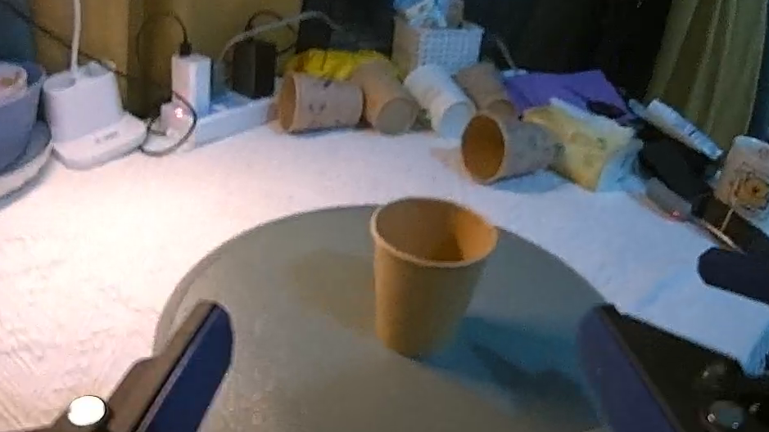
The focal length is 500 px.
With focus locked on the plain cup at pixel <497, 146>, does the brown paper cup at pixel <429, 245> sit in front of the focus or behind the focus?
In front of the focus.
Cutting away the image from the bottom up, is the plain cup at pixel <497, 146> gone before the brown paper cup at pixel <429, 245>?
No.
